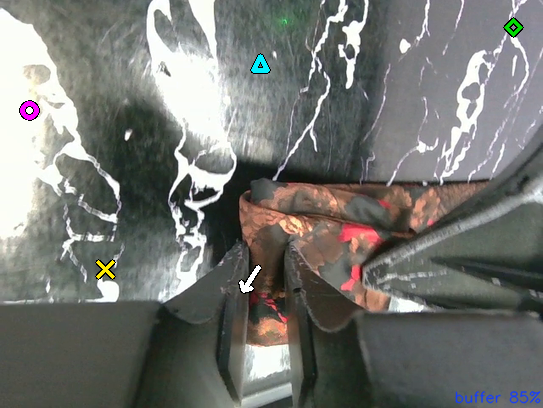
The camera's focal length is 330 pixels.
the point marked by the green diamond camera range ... 18.4 cm
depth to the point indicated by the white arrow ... 10.7 cm
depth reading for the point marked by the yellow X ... 13.6 cm
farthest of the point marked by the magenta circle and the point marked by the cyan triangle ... The point marked by the cyan triangle
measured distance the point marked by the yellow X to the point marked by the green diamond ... 24.5 cm
